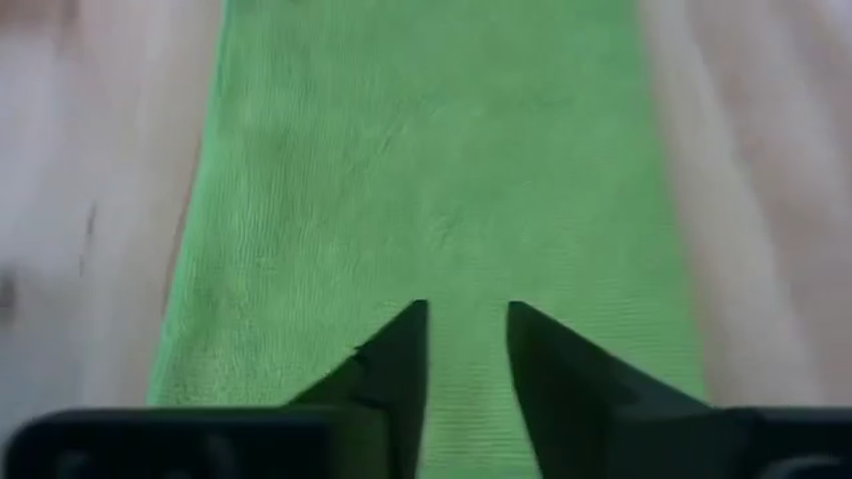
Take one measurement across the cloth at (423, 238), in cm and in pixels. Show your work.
Physical span ~ 19.9 cm
Opposite edges: (184, 238), (676, 238)
Span in the image = 676 - 184 = 492 px
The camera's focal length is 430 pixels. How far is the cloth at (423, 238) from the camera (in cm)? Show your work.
Distance = focal length * physical span / span in the image = 430 * 19.9 / 492 = 17.4 cm
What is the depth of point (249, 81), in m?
0.20
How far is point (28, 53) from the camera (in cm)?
19.9
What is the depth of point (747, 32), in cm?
20.9
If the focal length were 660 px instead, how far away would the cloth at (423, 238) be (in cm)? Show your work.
Distance = focal length * physical span / span in the image = 660 * 19.9 / 492 = 26.7 cm
